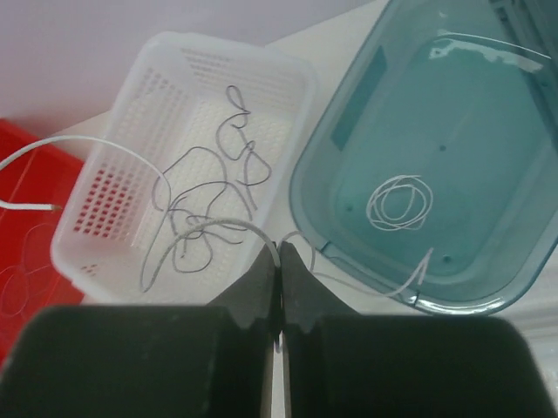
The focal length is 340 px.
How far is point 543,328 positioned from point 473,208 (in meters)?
0.14

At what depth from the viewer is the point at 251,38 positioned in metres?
0.50

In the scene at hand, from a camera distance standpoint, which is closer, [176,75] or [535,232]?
[535,232]

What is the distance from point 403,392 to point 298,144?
0.36m

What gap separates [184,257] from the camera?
1.606 feet

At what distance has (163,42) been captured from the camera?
17.88 inches

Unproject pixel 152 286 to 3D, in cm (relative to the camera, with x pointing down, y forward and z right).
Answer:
(10.1, 46.8, -17.6)

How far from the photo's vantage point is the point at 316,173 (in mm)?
403

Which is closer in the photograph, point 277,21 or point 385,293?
point 385,293

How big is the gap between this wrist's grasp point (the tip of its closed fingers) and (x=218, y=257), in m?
0.34

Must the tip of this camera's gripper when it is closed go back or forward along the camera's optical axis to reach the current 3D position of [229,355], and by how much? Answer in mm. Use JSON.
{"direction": "back", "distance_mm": 111}

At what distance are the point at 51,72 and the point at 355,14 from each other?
0.45 metres

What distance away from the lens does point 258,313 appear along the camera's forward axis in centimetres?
7.5

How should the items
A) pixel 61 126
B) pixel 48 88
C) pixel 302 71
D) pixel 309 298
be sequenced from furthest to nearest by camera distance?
pixel 61 126 → pixel 48 88 → pixel 302 71 → pixel 309 298

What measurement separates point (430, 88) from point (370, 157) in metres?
0.12

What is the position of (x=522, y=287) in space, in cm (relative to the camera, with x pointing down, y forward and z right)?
(6.4, 29.2, 21.0)

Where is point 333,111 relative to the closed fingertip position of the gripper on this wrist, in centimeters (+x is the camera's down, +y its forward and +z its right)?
(-13.5, 24.0, 6.3)

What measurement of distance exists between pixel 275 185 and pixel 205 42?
0.22m

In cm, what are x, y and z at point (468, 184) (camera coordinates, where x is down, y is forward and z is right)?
(-3.5, 39.9, 22.3)

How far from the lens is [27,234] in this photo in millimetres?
598

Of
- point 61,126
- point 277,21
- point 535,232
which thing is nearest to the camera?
point 535,232

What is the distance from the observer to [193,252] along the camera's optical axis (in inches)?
19.14

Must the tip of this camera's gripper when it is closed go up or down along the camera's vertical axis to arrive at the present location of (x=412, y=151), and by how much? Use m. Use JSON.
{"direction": "up", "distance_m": 0.096}

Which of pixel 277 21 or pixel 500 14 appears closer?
pixel 500 14

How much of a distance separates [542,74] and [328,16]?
11.25 inches

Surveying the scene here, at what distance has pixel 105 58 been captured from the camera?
1.603 ft

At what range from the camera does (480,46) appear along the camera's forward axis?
0.42 m
